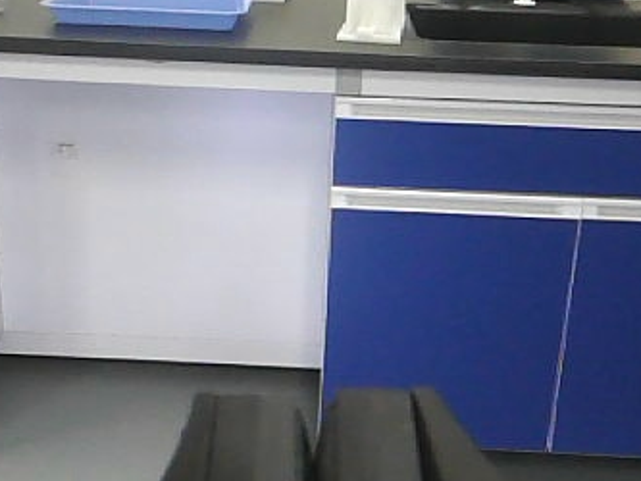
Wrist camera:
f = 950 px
Which is farther out, pixel (230, 83) or pixel (239, 299)?
Pixel (239, 299) is more distant.
Tell me the distance from the viewpoint to pixel (14, 329).
Roughly 1.99 metres from the viewpoint.
In this image, which is closer: pixel (503, 39) or pixel (301, 49)?
Going with pixel (301, 49).
Can you tell how far pixel (147, 441) is from the camera?
Looks like 1.77 metres.
